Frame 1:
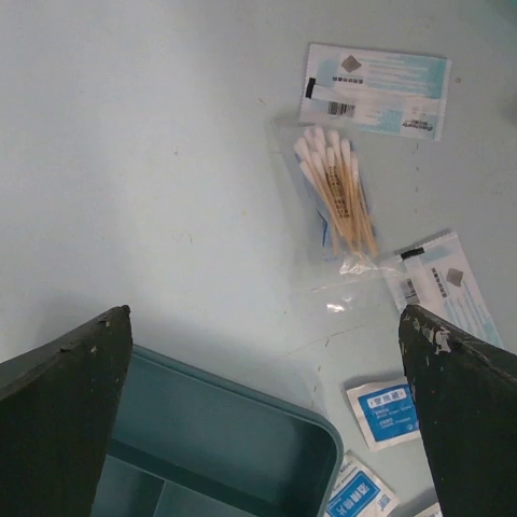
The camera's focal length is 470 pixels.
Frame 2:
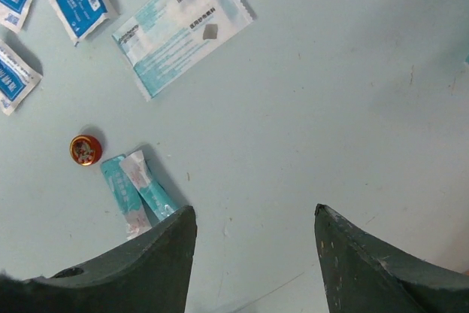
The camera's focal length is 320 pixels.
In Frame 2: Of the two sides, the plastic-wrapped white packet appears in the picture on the left.
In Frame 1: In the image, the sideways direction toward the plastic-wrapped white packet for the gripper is right.
